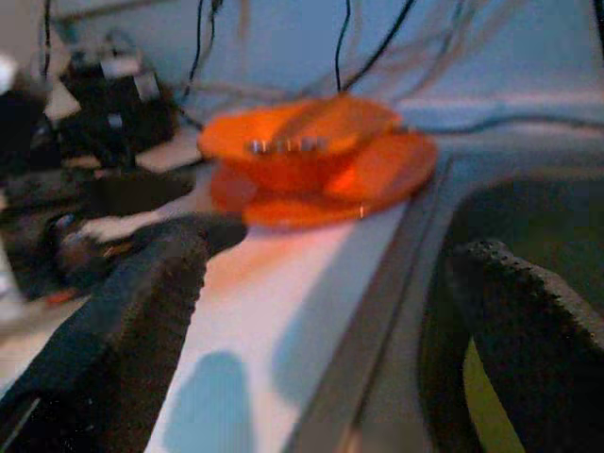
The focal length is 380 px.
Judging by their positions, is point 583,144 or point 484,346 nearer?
point 484,346

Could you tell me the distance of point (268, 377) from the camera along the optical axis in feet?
0.605

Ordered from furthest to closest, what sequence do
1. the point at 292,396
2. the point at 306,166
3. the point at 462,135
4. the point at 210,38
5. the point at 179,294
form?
the point at 210,38 > the point at 462,135 > the point at 306,166 > the point at 292,396 > the point at 179,294

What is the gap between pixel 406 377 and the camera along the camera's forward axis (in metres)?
0.175

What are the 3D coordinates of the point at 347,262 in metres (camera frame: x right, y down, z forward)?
(0.031, 0.027, 0.255)

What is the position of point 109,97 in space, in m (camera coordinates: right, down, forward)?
(-0.268, -0.175, 0.527)

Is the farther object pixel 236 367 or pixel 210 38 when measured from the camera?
pixel 210 38

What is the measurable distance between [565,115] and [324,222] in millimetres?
293

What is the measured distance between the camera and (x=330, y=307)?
0.221m

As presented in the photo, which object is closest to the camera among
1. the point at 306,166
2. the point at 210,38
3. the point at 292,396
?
the point at 292,396

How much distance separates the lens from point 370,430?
15.3cm

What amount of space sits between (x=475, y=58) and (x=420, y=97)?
70 millimetres

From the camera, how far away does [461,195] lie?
324mm

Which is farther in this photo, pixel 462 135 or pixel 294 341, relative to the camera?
pixel 462 135

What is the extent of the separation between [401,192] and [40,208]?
0.248 meters

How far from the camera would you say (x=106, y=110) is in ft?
1.746

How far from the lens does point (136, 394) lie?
0.211 ft

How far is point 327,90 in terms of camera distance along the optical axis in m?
0.482

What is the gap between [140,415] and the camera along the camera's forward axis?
0.066 metres

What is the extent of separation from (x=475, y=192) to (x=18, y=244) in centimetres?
32.2

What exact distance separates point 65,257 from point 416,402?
17.2 cm

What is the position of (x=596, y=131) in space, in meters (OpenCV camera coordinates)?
(0.296, -0.091, 0.376)
